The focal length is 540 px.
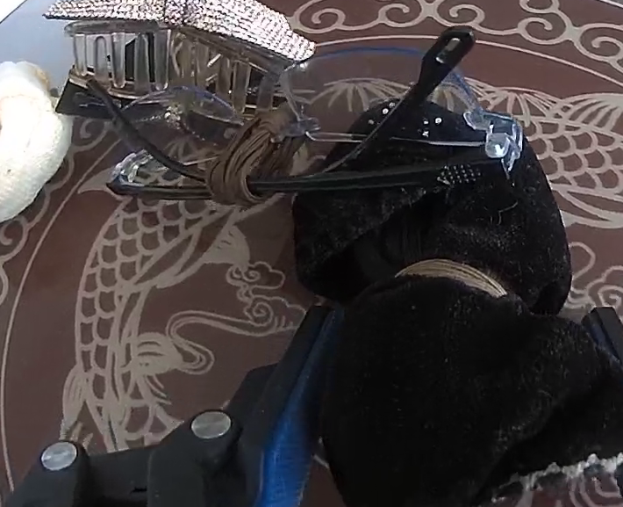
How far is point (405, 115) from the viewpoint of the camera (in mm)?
101

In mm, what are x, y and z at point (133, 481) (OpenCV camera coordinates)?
(-30, 36, 79)

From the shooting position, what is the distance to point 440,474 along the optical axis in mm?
73

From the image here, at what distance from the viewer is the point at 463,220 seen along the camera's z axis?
10.5 cm

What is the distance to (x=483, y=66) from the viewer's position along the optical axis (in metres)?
0.18

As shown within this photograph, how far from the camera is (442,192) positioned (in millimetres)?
109

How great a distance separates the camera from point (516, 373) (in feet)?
0.24

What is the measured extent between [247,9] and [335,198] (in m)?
0.07

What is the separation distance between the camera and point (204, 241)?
16.1cm

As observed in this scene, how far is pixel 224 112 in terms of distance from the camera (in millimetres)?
162

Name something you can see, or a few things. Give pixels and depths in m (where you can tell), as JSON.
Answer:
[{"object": "black fuzzy hat", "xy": [447, 325], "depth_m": 0.084}, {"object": "clear glasses", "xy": [360, 122]}]

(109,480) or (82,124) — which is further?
(82,124)

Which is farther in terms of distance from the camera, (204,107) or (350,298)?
(204,107)

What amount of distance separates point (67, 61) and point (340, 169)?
0.20m

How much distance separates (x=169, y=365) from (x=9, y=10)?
29.5cm

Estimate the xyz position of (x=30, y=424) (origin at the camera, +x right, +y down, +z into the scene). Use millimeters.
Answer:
(-87, 52, 142)

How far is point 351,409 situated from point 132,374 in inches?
3.14

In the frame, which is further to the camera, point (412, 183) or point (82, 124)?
point (82, 124)
